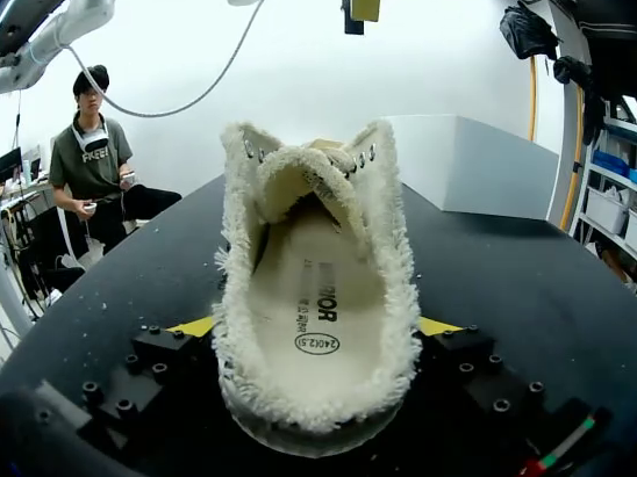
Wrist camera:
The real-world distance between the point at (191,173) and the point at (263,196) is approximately 68.4 in.
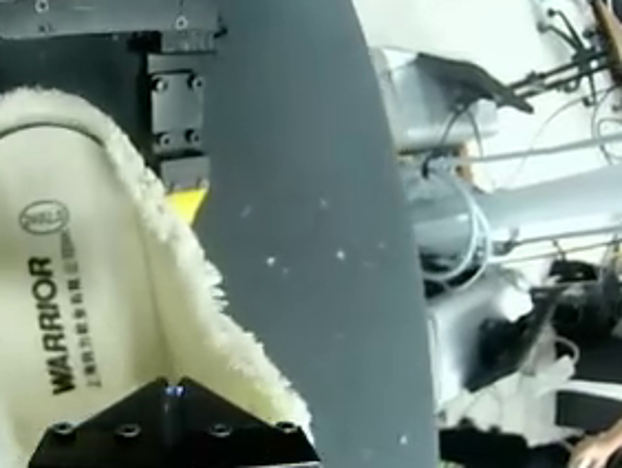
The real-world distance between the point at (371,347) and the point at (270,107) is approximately 5.7 in.
